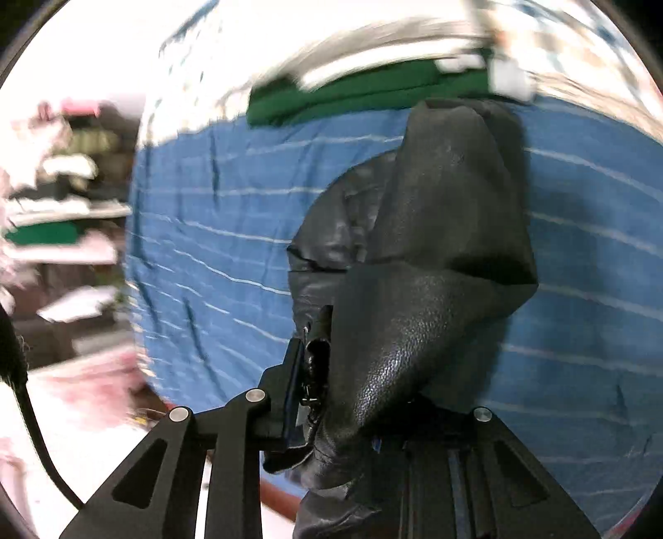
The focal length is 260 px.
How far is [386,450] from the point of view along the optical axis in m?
0.063

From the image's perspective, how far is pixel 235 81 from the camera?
36.4cm

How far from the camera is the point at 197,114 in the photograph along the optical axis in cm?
42.5

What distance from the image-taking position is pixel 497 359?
0.652 ft

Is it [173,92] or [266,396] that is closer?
[266,396]

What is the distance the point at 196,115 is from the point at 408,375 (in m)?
0.611

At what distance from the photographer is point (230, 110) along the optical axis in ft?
1.209

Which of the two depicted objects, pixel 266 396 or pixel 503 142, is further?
pixel 503 142

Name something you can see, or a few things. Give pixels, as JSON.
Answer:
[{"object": "grainy black leather jacket", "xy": [414, 249]}]

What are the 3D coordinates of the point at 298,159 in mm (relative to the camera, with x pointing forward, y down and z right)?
(299, -151, -37)

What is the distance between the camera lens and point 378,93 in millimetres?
224

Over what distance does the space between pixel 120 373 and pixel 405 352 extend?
8.985ft

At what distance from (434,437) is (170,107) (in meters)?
0.829

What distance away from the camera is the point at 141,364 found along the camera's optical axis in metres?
0.677

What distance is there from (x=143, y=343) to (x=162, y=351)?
157 mm

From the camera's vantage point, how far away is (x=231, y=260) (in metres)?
0.375

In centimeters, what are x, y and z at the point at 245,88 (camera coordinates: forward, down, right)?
(34.9, -34.0, -14.7)

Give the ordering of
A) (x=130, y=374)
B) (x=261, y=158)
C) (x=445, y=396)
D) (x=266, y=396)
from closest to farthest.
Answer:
(x=266, y=396)
(x=445, y=396)
(x=261, y=158)
(x=130, y=374)
